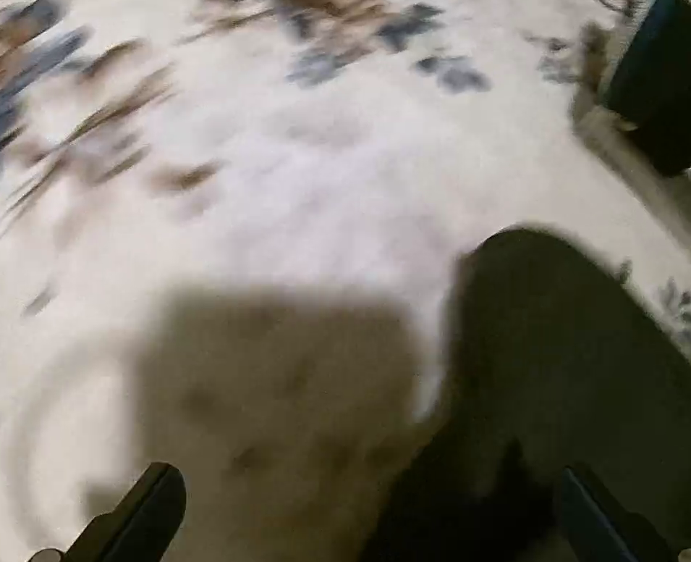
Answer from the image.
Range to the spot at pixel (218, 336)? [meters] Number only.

0.165

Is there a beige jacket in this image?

nope

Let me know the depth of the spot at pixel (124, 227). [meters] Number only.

0.170

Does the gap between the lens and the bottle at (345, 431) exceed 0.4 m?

no bottle in this image

